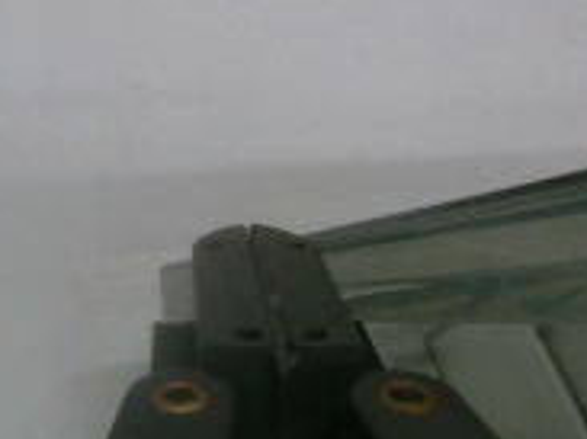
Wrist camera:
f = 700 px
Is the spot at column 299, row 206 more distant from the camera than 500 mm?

no

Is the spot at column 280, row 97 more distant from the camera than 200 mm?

yes

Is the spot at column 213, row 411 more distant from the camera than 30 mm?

yes

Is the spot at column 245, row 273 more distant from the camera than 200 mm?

no

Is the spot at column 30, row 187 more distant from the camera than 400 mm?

no

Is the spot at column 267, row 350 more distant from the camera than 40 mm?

yes

